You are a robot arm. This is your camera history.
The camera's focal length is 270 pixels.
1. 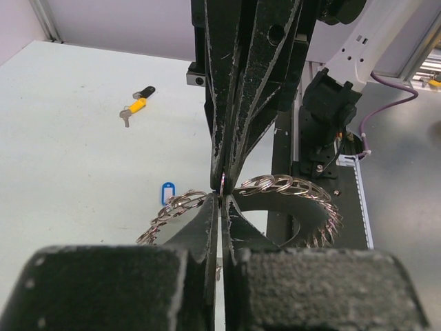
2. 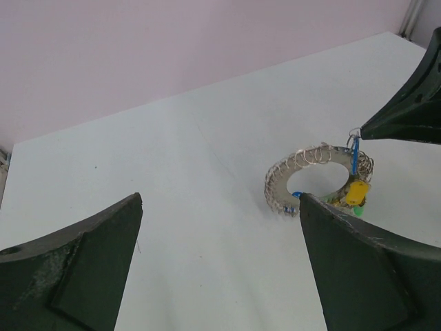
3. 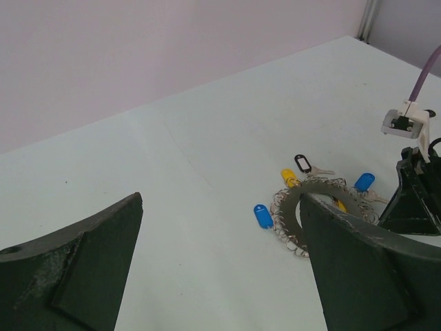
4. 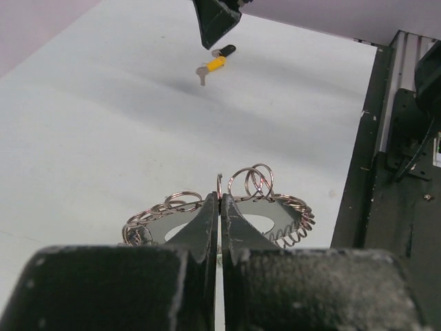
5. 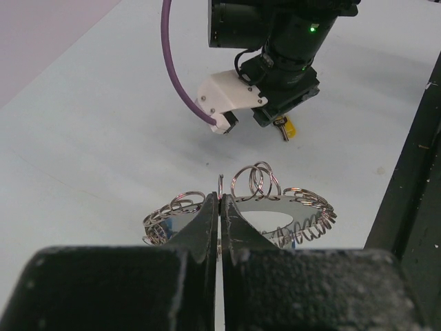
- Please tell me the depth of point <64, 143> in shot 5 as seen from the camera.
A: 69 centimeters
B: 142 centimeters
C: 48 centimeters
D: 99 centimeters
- C
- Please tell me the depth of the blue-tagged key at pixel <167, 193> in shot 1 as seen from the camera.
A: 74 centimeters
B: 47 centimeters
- B
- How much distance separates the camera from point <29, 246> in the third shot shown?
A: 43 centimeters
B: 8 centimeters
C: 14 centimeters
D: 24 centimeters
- B
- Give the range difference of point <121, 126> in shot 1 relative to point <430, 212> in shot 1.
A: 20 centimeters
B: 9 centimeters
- B
